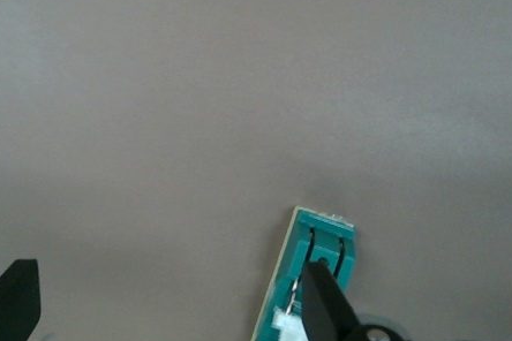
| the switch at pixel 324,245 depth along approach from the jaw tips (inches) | 5.6 |
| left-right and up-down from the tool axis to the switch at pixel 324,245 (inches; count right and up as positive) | [3.8, -1.5] |
